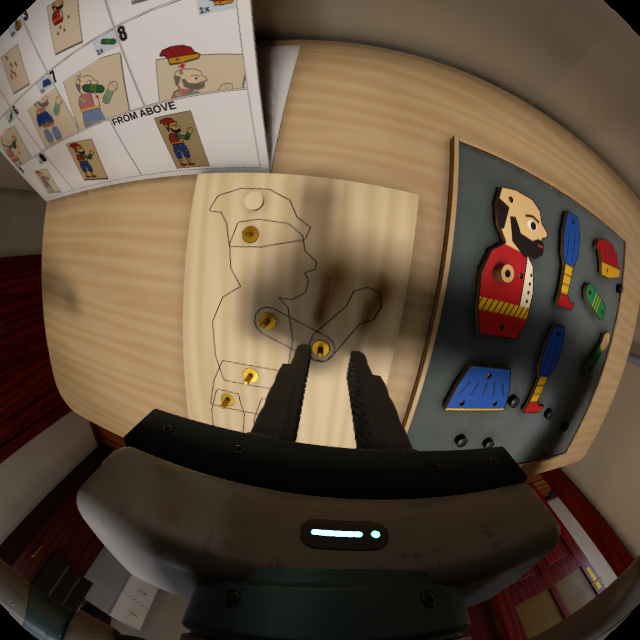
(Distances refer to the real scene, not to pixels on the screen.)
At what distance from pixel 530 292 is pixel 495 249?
0.072 metres

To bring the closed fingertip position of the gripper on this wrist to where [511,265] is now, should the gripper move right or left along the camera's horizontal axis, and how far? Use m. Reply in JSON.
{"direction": "right", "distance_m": 0.197}

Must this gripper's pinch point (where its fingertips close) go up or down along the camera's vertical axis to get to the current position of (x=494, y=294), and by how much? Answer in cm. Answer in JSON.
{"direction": "up", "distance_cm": 6.0}

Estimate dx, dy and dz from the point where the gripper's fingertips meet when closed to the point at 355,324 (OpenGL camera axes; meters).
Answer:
(0.026, 0.029, -0.036)

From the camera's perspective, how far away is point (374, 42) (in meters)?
0.179

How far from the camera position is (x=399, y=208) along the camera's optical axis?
21.6 cm

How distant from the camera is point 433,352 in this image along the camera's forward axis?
0.253 m

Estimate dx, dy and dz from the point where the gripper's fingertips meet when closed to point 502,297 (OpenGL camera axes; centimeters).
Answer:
(18.6, 5.7, -2.0)

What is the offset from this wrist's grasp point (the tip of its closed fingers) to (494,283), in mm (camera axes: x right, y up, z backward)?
(173, 71, -18)

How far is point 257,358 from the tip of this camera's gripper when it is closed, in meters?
0.084

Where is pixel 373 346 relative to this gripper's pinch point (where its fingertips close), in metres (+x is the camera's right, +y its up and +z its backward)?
(0.044, 0.008, -0.040)

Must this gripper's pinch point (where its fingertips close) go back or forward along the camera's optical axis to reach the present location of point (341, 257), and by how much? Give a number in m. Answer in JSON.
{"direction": "forward", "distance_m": 0.023}

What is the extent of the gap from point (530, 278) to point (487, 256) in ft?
0.224

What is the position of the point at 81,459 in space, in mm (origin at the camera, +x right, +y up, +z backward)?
(-1622, -949, -1023)

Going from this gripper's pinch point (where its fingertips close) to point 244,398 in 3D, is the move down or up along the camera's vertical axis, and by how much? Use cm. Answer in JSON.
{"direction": "down", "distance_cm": 5.2}

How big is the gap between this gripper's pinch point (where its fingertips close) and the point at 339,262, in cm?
8.9

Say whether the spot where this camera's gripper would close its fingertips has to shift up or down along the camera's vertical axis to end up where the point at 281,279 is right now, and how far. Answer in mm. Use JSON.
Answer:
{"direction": "up", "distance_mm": 71}

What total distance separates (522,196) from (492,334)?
0.161 meters

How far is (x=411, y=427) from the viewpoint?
0.274 meters

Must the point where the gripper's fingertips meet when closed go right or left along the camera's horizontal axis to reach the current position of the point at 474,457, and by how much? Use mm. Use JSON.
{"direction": "right", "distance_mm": 45}
